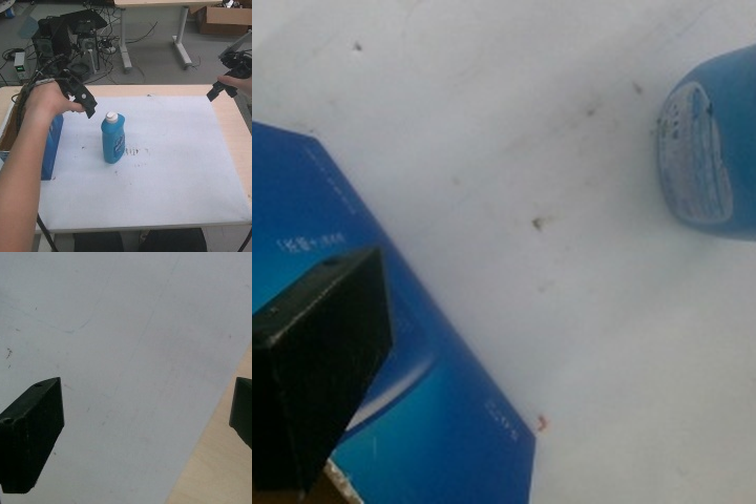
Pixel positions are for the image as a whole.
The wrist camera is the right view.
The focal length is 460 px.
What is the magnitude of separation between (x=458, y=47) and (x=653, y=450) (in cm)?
29.1

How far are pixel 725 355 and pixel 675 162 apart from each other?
0.14 metres

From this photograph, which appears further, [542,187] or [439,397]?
[542,187]

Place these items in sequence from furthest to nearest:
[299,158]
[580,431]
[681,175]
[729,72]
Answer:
1. [580,431]
2. [299,158]
3. [681,175]
4. [729,72]

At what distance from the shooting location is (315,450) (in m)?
0.07

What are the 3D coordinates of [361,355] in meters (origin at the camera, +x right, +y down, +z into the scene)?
(-0.027, 0.020, 0.091)

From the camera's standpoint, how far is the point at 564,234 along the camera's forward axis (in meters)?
0.29

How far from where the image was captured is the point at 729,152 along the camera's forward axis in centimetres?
15.6

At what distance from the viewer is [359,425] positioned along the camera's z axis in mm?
167

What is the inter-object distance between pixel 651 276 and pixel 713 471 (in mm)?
143

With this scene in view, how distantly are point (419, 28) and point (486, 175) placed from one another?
9.7 centimetres

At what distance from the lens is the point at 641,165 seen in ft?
0.91

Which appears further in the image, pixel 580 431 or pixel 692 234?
pixel 580 431

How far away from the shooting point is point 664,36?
0.27 metres

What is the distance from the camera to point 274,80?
0.30 meters

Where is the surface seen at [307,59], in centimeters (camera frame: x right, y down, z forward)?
(-12.1, -12.0, 29.3)

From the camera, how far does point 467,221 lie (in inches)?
11.58
